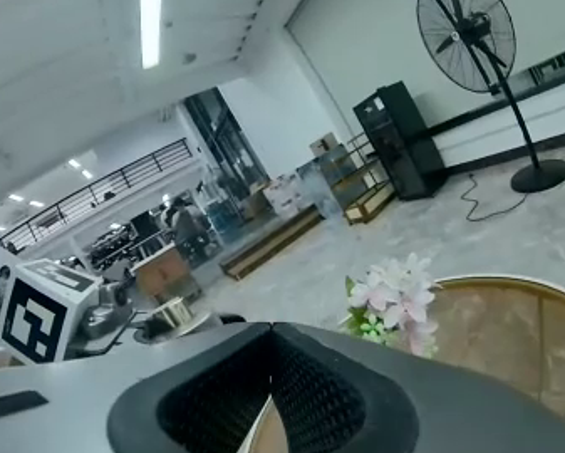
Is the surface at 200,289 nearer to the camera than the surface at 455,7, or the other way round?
the surface at 455,7
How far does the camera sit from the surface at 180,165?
roughly 456 cm
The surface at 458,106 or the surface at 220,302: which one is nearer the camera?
the surface at 458,106
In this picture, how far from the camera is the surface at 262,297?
roughly 225 cm
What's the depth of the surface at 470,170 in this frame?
roughly 208 cm
